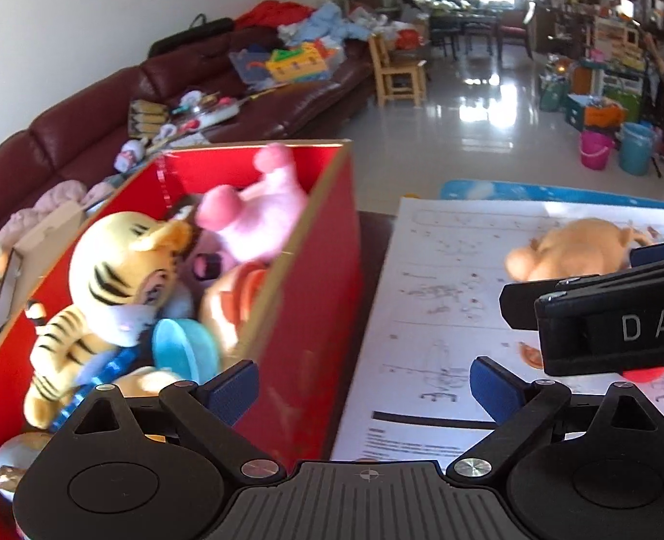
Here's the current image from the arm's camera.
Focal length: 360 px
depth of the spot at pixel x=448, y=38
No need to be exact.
From where the picture was taken, the spot at pixel x=448, y=38 is about 13ft away.
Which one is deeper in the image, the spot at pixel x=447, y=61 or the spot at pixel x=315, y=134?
Of the pair the spot at pixel x=315, y=134 and the spot at pixel x=447, y=61, the one farther out is the spot at pixel x=447, y=61.
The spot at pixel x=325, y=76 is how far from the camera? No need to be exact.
The camera depth at the spot at pixel x=325, y=76 is 6ft.
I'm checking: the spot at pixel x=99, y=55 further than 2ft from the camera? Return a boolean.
true
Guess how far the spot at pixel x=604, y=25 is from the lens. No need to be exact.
In camera coordinates, the spot at pixel x=604, y=25 has a depth of 6ft.
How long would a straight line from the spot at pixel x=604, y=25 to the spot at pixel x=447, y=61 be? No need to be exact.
Going straight from the spot at pixel x=604, y=25 to the spot at pixel x=447, y=61 covers 7ft.
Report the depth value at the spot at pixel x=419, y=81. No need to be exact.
Seen from the camera, the spot at pixel x=419, y=81 lies at a depth of 8ft.
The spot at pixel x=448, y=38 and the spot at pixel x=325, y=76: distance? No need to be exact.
Straight-line distance, the spot at pixel x=448, y=38 to the spot at pixel x=325, y=76: 10ft.
